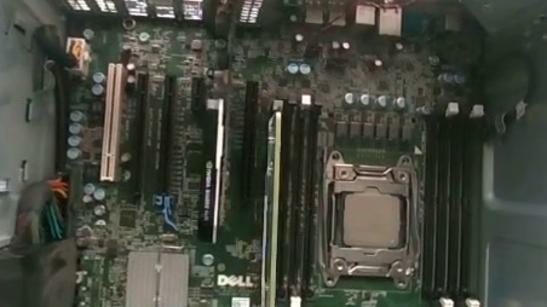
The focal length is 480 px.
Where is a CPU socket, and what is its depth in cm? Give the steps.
Position in the image: (370, 238)
Opposite edges: (368, 276), (371, 166)
Span in the image = sqrt((371 - 368)^2 + (276 - 166)^2) = 110 px
Actual span ≈ 8.3 cm
Distance from the camera = focal length * actual span / span in the image = 480 * 8.3 / 110 = 36.2 cm
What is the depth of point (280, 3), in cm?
35.9
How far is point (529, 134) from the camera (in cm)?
33.2
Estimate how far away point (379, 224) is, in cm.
36.2
